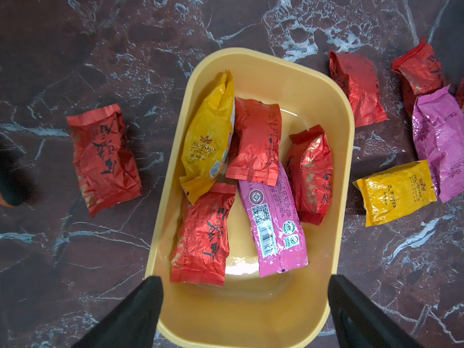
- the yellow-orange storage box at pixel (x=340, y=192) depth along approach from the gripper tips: 97 mm
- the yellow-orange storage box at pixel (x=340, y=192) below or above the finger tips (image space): Above
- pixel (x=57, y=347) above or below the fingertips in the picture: Below
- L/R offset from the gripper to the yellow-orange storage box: Right: 92 mm
